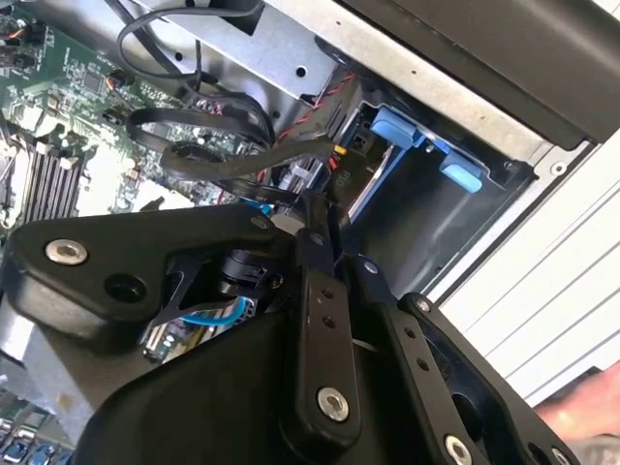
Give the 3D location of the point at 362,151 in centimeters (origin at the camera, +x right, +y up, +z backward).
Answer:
(2.2, 3.1, -15.3)

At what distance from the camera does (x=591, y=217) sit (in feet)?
1.003

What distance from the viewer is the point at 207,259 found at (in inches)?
3.93

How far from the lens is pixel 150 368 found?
0.071 meters

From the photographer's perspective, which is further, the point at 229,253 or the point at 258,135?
the point at 258,135

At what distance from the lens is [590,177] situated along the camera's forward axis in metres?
0.291

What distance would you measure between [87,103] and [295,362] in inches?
11.96

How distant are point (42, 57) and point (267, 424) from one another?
1.085 feet

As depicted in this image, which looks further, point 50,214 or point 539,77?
point 50,214

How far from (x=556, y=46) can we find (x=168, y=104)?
252 mm

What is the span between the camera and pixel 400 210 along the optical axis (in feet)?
0.795

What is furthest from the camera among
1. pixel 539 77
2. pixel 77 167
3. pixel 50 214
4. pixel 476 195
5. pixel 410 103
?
pixel 50 214

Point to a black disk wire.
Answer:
(232, 167)

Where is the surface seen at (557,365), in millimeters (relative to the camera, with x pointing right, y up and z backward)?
(255, -138, -389)

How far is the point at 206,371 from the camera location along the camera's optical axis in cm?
6.9

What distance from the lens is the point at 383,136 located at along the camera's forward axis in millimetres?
143

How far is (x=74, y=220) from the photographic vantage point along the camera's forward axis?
7.8 centimetres

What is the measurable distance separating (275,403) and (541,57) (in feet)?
0.405
